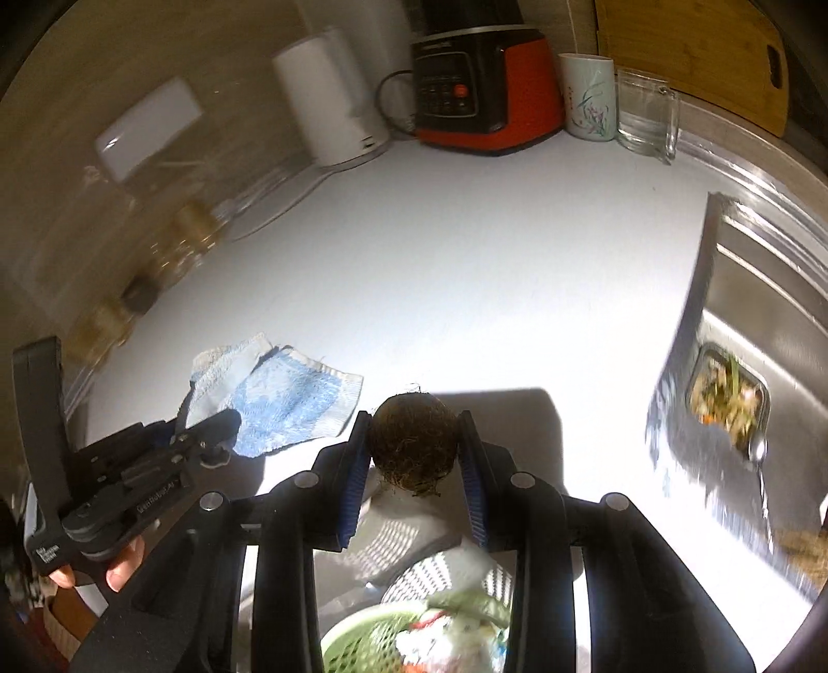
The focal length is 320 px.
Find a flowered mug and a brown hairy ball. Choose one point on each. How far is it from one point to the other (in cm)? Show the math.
Flowered mug: pixel (588, 99), depth ≈ 30.0 cm
Brown hairy ball: pixel (414, 445), depth ≈ 10.0 cm
Gap across the image ≈ 44.8 cm
Depth gap = 30.0 - 10.0 = 20.0 cm
Distance = sqrt(gap across the image^2 + depth gap^2) = sqrt(44.8^2 + 20.0^2) = 49.1 cm
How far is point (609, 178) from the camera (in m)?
0.291
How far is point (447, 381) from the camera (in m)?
0.206
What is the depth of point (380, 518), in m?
0.165
